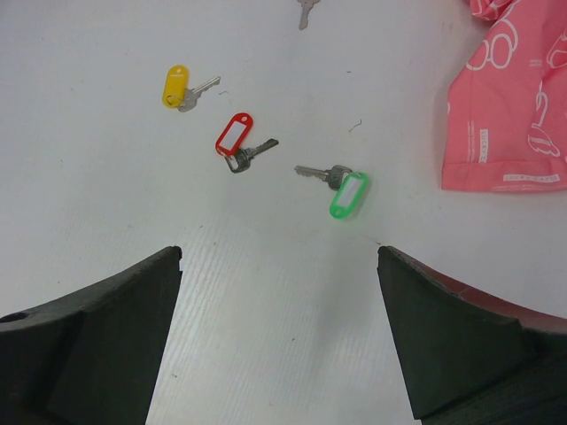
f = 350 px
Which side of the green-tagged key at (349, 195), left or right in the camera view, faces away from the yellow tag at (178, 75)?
Right

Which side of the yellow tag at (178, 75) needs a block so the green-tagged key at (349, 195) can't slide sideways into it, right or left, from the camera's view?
Right

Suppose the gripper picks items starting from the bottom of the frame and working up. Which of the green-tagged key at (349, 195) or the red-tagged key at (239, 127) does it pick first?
The green-tagged key

